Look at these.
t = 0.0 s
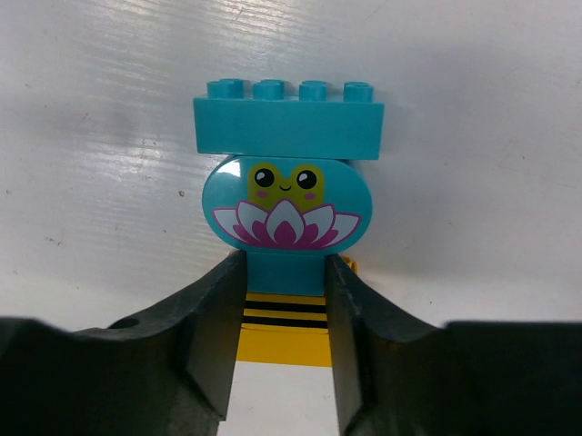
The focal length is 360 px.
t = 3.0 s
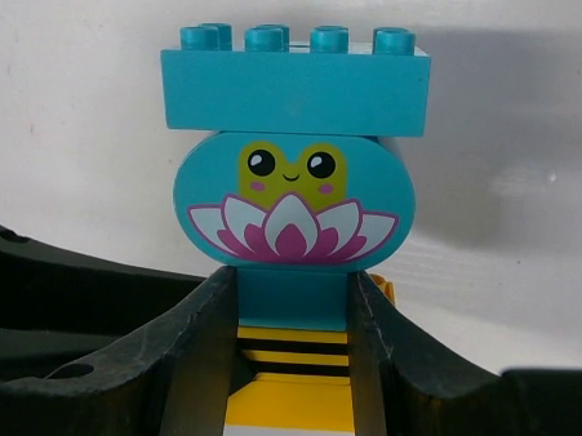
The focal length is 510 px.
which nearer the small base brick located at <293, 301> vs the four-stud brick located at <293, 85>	The four-stud brick
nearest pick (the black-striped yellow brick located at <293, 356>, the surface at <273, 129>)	The surface at <273, 129>
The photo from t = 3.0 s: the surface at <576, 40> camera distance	0.173 metres
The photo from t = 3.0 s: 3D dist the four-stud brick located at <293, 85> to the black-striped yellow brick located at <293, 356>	0.080 metres
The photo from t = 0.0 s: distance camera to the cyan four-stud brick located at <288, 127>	0.120 metres
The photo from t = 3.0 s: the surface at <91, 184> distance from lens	0.332 metres
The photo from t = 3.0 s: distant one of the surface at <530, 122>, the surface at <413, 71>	The surface at <530, 122>
